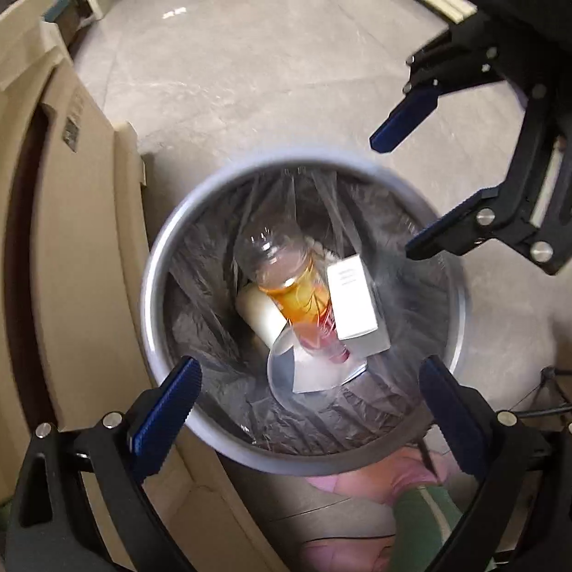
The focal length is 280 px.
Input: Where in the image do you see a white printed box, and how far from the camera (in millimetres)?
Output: [353, 303], 284 millimetres
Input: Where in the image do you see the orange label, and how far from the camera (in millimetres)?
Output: [290, 285], 265 millimetres
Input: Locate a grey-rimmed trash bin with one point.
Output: [148, 293]
